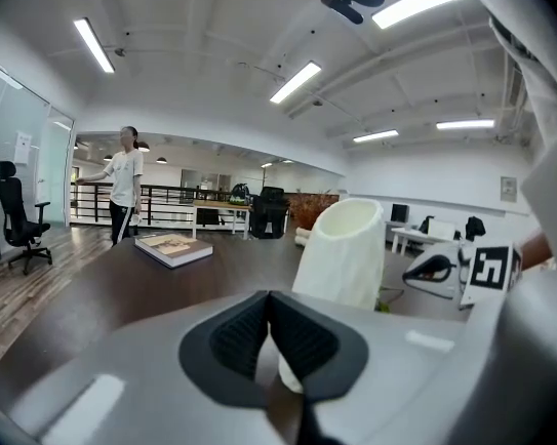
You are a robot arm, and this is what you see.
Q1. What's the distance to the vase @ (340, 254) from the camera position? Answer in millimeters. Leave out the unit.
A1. 98

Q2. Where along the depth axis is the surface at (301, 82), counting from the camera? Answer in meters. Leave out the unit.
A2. 1.781

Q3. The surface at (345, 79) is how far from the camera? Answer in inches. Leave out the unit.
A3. 86.0

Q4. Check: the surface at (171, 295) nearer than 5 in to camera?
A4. no

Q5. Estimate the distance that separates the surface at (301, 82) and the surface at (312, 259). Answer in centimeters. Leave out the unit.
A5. 269.1

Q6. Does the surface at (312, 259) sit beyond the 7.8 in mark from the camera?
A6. no

